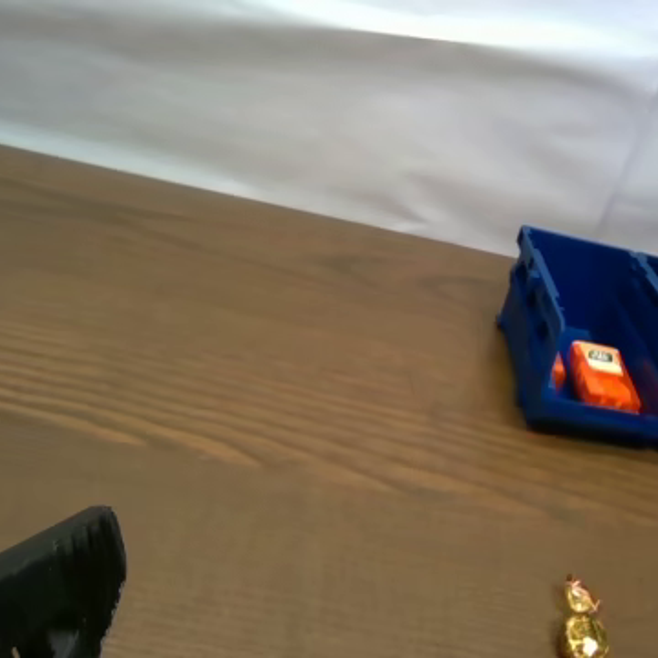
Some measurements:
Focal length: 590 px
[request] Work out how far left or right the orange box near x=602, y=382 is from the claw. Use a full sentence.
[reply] Lining my fingers up with the orange box near x=602, y=382 takes a sideways move of 0.120m right.
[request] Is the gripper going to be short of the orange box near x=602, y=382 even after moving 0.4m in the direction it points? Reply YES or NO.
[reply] NO
